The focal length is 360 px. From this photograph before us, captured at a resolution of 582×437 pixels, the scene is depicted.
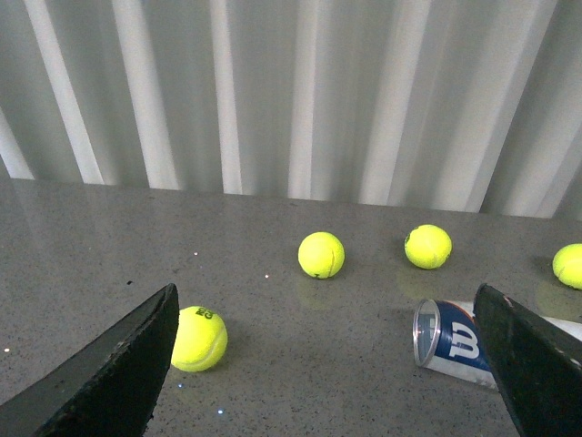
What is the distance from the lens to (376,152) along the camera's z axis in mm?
680

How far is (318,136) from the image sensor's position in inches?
26.02

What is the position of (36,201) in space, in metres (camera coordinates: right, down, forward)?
(-0.478, -0.042, 0.677)

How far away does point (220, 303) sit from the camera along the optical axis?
0.477m

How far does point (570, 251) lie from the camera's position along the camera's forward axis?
0.537 metres

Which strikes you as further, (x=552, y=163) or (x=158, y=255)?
(x=552, y=163)

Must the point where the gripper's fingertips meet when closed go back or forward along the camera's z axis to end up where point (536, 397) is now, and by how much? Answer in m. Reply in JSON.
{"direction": "back", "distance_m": 0.024}

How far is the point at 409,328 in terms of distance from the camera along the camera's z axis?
45.8 cm

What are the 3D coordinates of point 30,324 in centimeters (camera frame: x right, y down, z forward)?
(-31.0, 12.0, 42.9)

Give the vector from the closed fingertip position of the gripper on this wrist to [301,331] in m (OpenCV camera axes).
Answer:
(0.005, 0.111, 0.343)

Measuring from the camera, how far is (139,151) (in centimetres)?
73.2

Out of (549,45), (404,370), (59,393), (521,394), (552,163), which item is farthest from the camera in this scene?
(552,163)

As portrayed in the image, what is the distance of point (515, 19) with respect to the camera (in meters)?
0.550

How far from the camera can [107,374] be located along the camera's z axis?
6.7cm

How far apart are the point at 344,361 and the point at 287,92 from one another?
0.456 m

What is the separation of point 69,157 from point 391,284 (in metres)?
0.684

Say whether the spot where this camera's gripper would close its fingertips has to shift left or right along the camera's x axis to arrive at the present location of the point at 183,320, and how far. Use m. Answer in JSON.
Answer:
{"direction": "left", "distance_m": 0.117}

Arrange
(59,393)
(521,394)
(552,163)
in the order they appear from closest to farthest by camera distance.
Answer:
(59,393)
(521,394)
(552,163)

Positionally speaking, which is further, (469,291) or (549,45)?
(549,45)

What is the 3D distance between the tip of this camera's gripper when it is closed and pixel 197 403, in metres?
0.316

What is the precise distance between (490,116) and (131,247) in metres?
0.643

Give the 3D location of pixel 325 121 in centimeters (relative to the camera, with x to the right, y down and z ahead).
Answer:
(6.2, -18.4, 65.1)

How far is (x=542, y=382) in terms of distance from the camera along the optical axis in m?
0.077

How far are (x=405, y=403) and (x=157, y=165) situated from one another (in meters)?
0.601

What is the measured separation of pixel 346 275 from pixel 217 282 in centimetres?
18.8

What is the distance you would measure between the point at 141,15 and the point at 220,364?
1.753 feet

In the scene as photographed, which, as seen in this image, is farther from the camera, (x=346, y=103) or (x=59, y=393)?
(x=346, y=103)
